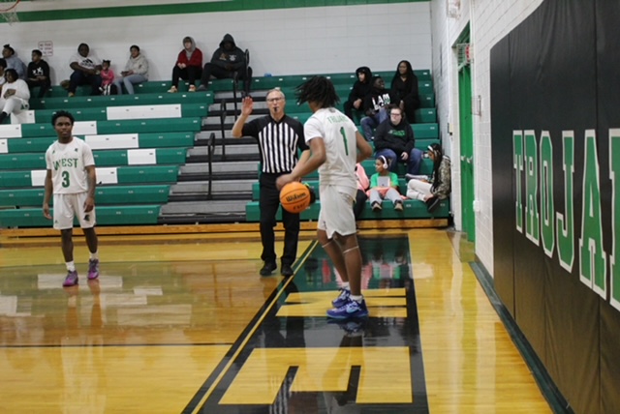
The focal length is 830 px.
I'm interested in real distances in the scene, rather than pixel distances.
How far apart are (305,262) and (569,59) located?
220 inches

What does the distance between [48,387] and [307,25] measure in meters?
12.7

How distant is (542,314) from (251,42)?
1294 cm

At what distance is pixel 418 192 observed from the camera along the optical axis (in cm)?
1216

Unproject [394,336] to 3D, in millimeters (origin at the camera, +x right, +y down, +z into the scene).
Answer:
(575, 877, 5660)

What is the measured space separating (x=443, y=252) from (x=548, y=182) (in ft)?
17.4

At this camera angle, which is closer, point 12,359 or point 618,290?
point 618,290

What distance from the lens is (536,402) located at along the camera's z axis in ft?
13.7

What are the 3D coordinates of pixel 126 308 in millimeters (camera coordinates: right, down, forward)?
(-1546, 852, 7027)

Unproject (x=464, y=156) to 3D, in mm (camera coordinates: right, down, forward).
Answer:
(1863, -613, 10062)

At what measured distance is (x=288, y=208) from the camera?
249 inches

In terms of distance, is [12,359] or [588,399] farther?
[12,359]

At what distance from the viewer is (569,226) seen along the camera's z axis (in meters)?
3.76

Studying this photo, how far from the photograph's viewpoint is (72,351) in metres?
5.63

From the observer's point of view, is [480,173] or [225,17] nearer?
[480,173]

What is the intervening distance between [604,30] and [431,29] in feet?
43.5

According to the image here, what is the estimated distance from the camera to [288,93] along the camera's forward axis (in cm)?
1582

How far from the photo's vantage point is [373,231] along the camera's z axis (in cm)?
1174

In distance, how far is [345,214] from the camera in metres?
6.00

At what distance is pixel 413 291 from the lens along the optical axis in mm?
7238

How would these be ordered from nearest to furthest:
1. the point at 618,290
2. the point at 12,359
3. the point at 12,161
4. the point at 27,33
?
the point at 618,290, the point at 12,359, the point at 12,161, the point at 27,33

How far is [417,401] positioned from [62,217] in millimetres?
4999

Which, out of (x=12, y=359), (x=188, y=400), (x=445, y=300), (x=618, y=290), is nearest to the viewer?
(x=618, y=290)
